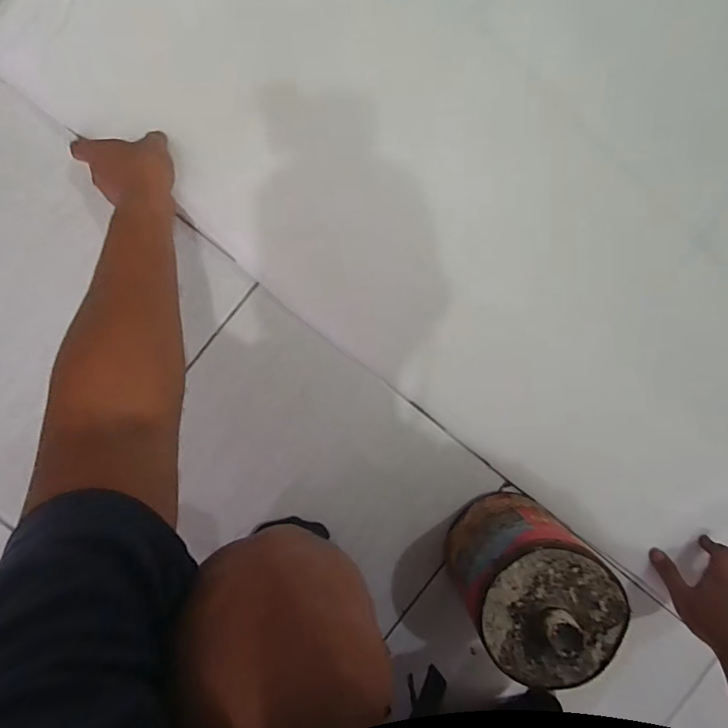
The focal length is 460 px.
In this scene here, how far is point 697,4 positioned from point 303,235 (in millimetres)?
527

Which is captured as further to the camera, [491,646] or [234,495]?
[234,495]

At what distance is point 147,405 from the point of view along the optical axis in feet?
1.039

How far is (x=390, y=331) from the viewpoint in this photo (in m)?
0.542

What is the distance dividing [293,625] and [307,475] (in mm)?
344

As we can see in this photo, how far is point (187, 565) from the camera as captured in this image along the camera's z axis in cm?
25.3

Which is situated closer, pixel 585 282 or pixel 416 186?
pixel 416 186

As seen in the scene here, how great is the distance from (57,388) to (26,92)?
39.4cm

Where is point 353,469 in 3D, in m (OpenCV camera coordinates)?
(-0.013, 0.126, 0.549)

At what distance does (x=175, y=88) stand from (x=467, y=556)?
1.973 feet

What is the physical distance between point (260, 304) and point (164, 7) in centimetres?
32.8

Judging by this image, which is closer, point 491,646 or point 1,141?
point 491,646

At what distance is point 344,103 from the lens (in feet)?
1.656

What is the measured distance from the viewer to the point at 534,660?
0.438m

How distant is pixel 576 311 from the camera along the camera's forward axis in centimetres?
75.8

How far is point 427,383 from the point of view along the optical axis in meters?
0.557

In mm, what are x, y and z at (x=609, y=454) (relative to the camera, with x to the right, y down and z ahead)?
(392, 145, 733)

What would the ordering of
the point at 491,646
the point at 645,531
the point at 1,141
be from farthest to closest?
the point at 645,531, the point at 1,141, the point at 491,646

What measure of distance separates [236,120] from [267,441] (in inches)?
14.32

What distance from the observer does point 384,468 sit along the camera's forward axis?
21.78 inches

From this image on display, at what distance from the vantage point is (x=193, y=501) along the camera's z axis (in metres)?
0.542

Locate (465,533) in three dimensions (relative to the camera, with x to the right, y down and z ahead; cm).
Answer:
(11.6, 19.4, 52.5)

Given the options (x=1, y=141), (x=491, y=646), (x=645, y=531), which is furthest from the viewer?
(x=645, y=531)
